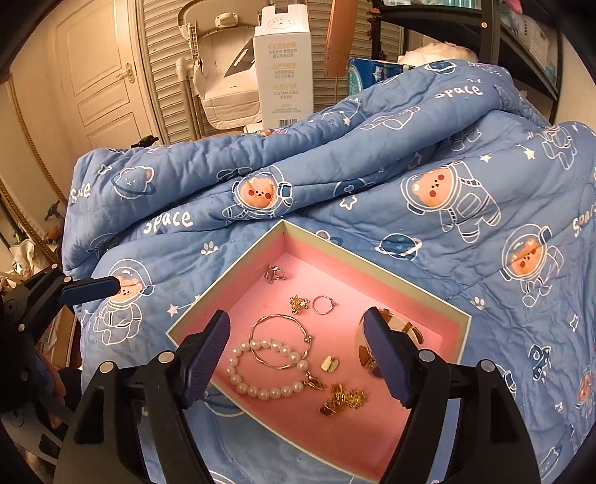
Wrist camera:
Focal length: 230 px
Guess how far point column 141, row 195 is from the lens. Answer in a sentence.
From the viewpoint of this photo, point column 141, row 195 is 0.221 meters away.
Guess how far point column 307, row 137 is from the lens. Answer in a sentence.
From the viewpoint of this photo, point column 307, row 137 is 0.275 meters away.
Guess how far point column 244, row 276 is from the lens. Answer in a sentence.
From the viewpoint of this photo, point column 244, row 276 is 0.205 meters away.
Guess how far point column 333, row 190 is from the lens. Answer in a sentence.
From the viewpoint of this photo, point column 333, row 190 is 0.250 meters away.
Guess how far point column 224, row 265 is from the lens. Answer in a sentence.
From the viewpoint of this photo, point column 224, row 265 is 0.237 meters away.
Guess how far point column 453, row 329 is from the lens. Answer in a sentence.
From the viewpoint of this photo, point column 453, row 329 is 0.164 meters away.
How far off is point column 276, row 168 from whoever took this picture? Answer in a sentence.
Seen from the camera, point column 276, row 168 lies at a depth of 0.253 meters.
